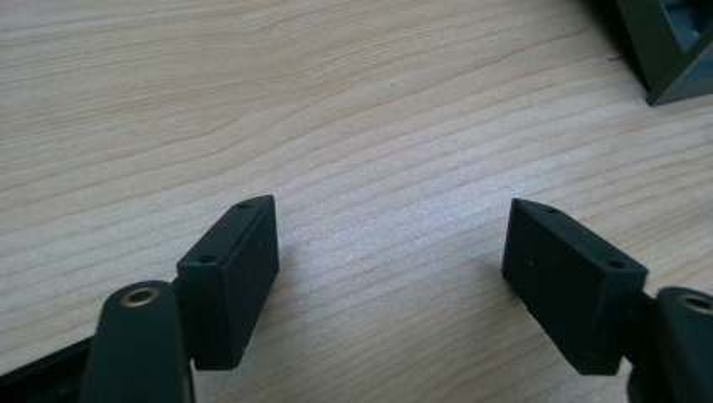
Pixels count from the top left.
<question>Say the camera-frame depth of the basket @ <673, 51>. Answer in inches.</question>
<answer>Looking through the camera, the basket @ <673, 51> is about 5.1 inches away.</answer>
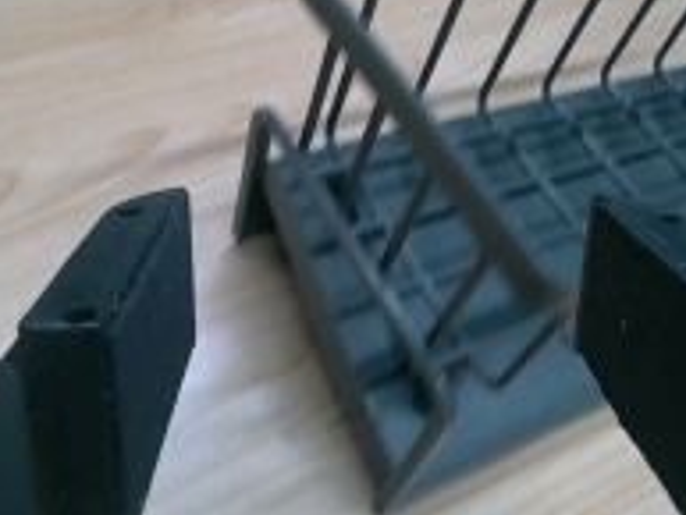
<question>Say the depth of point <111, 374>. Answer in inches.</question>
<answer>Looking through the camera, point <111, 374> is about 2.8 inches away.</answer>
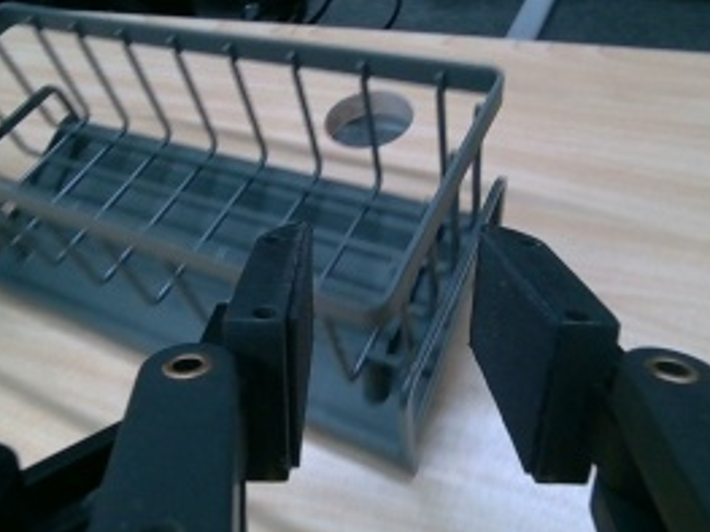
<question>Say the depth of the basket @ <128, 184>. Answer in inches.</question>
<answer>Looking through the camera, the basket @ <128, 184> is about 10.9 inches away.</answer>
